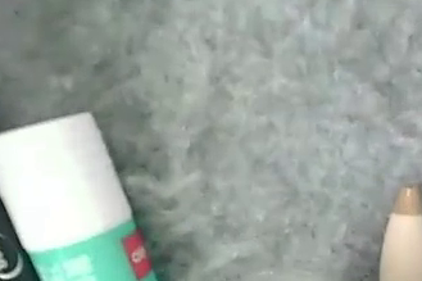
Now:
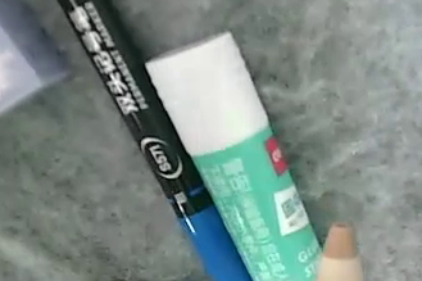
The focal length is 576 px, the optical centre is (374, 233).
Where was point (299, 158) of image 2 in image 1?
[170, 260]
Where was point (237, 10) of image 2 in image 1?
[105, 93]
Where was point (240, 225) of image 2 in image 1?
out of view
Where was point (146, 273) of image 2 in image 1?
out of view
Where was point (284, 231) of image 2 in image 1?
out of view
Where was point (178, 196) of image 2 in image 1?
out of view
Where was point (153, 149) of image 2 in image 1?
out of view
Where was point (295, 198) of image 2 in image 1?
out of view
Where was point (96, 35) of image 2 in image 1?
out of view
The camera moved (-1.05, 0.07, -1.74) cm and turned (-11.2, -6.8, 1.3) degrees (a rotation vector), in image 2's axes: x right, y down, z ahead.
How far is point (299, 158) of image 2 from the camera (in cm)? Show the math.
In image 1: (170, 260)
Lens distortion: small
Without the rotation = (170, 260) rotated by (11.2, 6.8, -1.3) degrees = (242, 151)
Shift in x = 242 - 299 = -57 px
Pixels from centre = 242 - 374 = -132 px
Depth = (focal length · move right - pixels from centre · move ahead) / shift = (576 · (-1.05) - (-132) · (-1.74)) / (-57) = (-604.8 - 229.68) / (-57) = -834.48 / (-57) = 14.6 cm
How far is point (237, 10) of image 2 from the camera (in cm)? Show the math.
In image 1: (105, 93)
Lens distortion: small
Without the rotation = (105, 93) rotated by (11.2, 6.8, -1.3) degrees = (165, -18)
Shift in x = 165 - 237 = -72 px
Pixels from centre = 165 - 374 = -209 px
Depth = (focal length · move right - pixels from centre · move ahead) / shift = (576 · (-1.05) - (-209) · (-1.74)) / (-72) = (-604.8 - 363.66) / (-72) = -968.46 / (-72) = 13.5 cm
